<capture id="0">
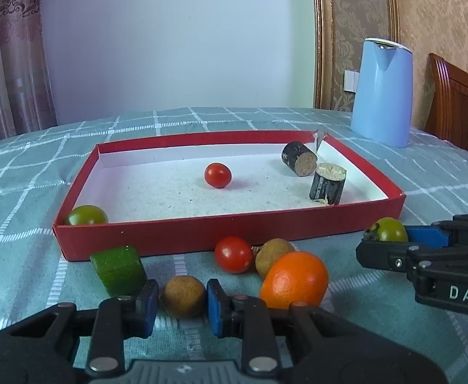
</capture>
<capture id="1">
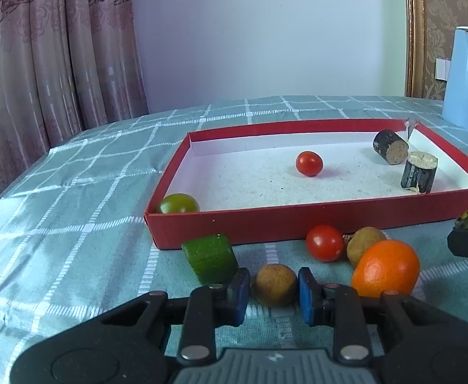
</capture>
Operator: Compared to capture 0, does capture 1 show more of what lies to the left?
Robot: yes
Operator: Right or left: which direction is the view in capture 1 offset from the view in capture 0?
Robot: left
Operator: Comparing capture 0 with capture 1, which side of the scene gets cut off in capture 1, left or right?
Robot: right
